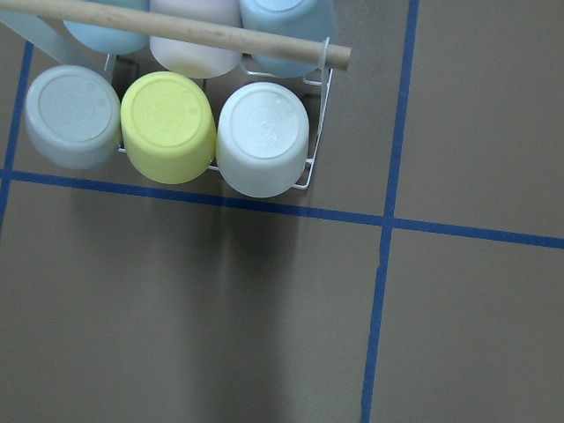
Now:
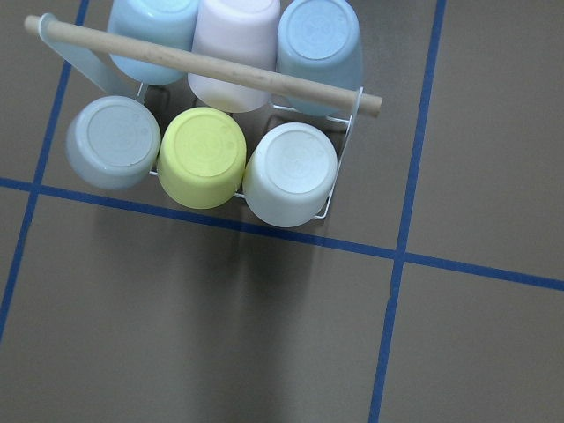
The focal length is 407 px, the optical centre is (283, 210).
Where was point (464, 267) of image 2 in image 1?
[456, 230]
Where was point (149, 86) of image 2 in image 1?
[116, 59]
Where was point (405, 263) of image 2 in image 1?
[394, 230]
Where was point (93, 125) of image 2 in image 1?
[45, 98]
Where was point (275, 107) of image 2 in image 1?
[249, 73]
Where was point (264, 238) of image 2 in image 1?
[247, 212]
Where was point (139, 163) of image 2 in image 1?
[99, 136]
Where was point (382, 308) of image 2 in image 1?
[371, 277]
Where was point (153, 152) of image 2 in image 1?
[114, 124]
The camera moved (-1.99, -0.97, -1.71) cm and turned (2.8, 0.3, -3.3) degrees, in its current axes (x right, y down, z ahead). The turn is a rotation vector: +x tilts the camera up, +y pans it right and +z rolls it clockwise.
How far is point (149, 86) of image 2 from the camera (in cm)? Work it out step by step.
Same point in image 1: (116, 59)
Lens distortion: small
Corrected for the turn = (116, 59) rotated by (-2.8, -0.3, 3.3) degrees = (125, 72)
Parallax in x = 125 - 149 = -24 px
Pixels from centre = 125 - 283 = -158 px
Depth = (focal length * move right - pixels from centre * move ahead) / parallax = (407 * (-1.99) - (-158) * (-1.71)) / (-24) = (-809.93 - 270.18) / (-24) = -1080.11 / (-24) = 45.0 cm
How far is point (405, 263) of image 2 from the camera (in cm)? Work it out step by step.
Same point in image 1: (394, 230)
Lens distortion: small
Corrected for the turn = (394, 230) rotated by (-2.8, -0.3, 3.3) degrees = (390, 256)
Parallax in x = 390 - 405 = -15 px
Pixels from centre = 390 - 283 = 107 px
Depth = (focal length * move right - pixels from centre * move ahead) / parallax = (407 * (-1.99) - 107 * (-1.71)) / (-15) = (-809.93 - (-182.97)) / (-15) = -626.96 / (-15) = 41.8 cm
